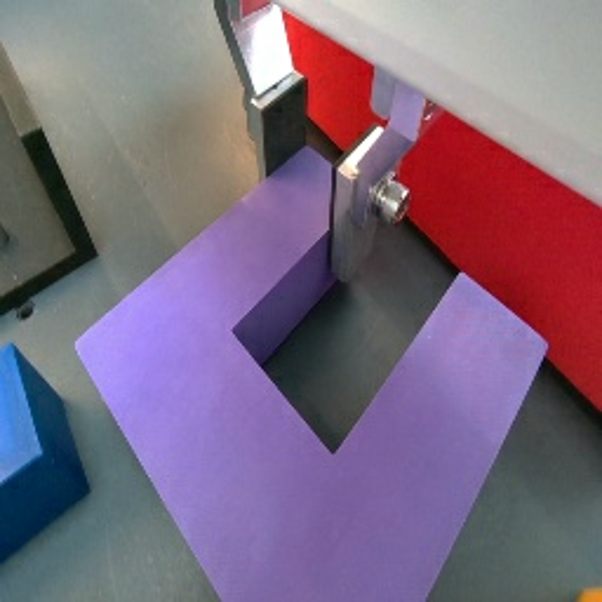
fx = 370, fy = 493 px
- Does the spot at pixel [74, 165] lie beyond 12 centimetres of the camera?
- yes
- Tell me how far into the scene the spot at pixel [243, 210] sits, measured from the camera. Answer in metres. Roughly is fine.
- about 0.14 metres
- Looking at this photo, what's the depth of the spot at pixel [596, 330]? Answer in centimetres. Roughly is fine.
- about 12 centimetres
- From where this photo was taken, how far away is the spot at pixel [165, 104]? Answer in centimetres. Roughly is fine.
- about 21 centimetres
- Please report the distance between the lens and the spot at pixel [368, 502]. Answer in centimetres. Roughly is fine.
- about 9 centimetres
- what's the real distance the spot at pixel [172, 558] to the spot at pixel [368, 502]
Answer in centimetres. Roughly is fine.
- about 6 centimetres
